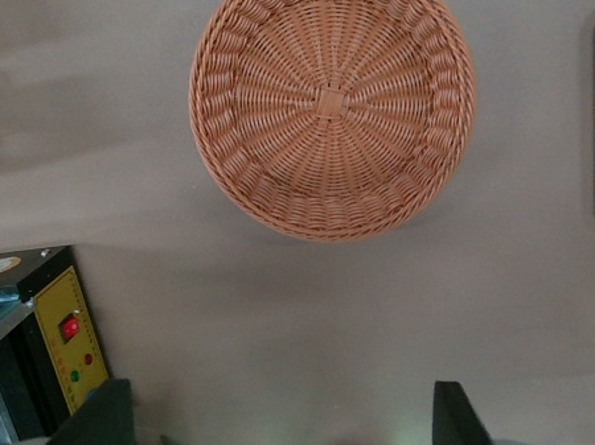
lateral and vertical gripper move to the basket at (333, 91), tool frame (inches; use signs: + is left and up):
(-1.0, 5.1)
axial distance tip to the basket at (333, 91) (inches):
16.8
